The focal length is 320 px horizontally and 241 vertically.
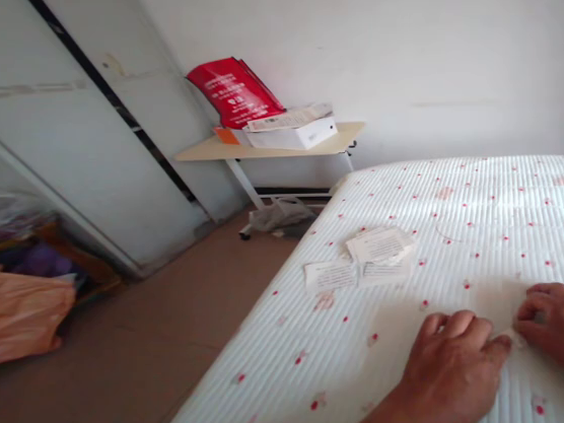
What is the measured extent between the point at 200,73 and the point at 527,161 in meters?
1.329

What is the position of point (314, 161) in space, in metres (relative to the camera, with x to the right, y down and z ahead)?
(0.171, -0.361, 1.810)

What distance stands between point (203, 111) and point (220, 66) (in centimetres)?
50.4

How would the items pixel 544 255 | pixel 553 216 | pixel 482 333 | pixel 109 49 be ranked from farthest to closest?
pixel 109 49 → pixel 553 216 → pixel 544 255 → pixel 482 333

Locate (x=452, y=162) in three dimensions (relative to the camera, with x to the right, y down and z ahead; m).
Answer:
(0.382, -0.148, 0.661)

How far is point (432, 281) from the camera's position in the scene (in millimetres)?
414

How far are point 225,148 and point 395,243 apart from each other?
4.606 feet

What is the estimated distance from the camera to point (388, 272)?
1.500 feet

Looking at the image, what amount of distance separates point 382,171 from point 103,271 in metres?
1.467

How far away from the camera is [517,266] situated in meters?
0.374

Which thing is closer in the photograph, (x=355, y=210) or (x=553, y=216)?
(x=553, y=216)

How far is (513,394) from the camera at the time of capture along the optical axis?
26.8 centimetres

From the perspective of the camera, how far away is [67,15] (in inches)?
54.74

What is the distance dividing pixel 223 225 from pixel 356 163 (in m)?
0.954

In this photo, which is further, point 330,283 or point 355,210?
point 355,210

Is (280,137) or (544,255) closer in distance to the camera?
(544,255)

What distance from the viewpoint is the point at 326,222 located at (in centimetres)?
62.7

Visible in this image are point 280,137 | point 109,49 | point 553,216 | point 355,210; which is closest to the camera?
point 553,216

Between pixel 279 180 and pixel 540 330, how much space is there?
1.685m

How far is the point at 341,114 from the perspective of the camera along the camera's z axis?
1.396 metres

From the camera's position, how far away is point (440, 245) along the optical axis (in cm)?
46.3

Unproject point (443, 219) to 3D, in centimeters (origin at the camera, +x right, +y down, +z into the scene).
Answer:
(27.0, 2.5, 51.2)

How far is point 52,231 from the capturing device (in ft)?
5.384
